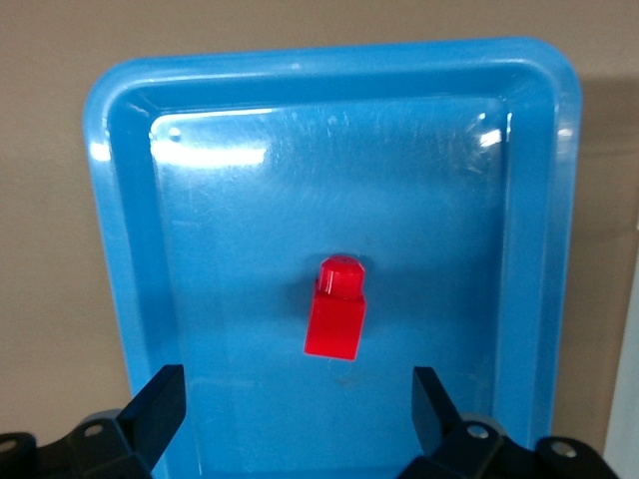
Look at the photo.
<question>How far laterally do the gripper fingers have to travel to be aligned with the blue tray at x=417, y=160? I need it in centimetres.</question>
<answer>6.8 to the right</answer>
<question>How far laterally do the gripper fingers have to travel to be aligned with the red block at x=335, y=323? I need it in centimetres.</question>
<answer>1.8 to the right</answer>
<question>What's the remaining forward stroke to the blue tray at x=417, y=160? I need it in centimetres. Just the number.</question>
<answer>8.0</answer>
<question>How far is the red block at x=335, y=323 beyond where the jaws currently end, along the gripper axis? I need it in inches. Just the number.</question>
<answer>2.5</answer>
